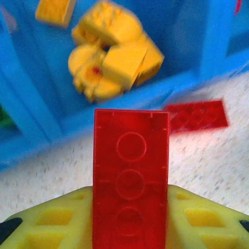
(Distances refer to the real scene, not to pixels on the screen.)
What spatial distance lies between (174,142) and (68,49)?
0.536 feet

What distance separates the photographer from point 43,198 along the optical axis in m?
0.20

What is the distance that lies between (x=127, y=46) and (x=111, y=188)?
0.13 meters

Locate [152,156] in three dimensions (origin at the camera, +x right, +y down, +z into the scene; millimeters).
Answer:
(11, 12, 79)

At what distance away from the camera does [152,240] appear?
7.8cm

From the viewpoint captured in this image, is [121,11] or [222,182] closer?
[121,11]

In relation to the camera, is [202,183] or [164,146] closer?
[164,146]

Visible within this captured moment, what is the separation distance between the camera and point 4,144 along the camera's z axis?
159 millimetres

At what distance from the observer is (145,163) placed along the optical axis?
7.8 cm

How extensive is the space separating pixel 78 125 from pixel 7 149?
5.8cm

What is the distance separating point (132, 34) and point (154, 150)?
15.4 cm

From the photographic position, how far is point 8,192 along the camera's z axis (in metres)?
0.20

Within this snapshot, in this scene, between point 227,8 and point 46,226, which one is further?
point 227,8

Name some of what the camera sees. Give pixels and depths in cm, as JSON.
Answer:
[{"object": "flat red lego", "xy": [196, 116], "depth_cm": 21.1}, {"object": "long red lego", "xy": [131, 176], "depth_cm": 7.8}]

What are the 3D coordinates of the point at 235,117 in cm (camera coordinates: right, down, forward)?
(13.2, -0.8, 23.6)

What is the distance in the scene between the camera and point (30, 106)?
0.446ft

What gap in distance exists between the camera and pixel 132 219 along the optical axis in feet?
0.26

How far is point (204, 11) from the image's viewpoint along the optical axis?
0.468ft
